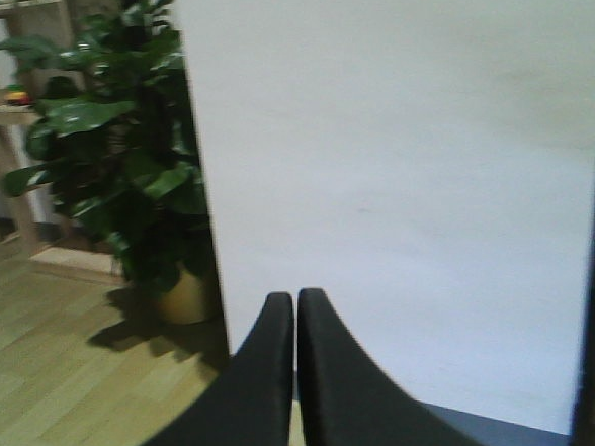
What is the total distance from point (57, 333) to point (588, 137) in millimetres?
1879

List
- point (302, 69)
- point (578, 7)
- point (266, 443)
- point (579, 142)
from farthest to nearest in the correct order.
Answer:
1. point (302, 69)
2. point (579, 142)
3. point (578, 7)
4. point (266, 443)

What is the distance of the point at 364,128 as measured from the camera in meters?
1.088

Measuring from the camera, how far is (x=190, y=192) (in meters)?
1.502

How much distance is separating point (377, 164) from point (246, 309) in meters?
0.621

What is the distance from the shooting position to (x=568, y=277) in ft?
2.979

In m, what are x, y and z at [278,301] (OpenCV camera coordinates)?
(-0.004, 0.018, 0.114)

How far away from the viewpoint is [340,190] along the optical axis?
1.175m

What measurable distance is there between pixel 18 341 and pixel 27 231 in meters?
0.713

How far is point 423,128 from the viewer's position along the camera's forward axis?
103.5cm

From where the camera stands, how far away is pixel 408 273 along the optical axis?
46.80 inches

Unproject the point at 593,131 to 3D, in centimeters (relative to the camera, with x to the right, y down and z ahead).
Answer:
(47.6, -14.7, 81.3)

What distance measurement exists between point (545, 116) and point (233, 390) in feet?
3.285

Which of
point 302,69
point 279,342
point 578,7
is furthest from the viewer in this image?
point 302,69

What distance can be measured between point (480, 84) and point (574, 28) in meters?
0.174

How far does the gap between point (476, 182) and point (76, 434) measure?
1273mm

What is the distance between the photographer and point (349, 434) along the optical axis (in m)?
0.065

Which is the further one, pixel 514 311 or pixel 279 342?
pixel 514 311

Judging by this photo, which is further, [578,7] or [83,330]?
[83,330]

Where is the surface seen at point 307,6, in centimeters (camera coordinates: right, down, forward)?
(2.0, -45.1, 102.9)

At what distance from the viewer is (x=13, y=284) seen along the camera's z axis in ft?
7.720

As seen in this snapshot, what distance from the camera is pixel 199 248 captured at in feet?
5.454
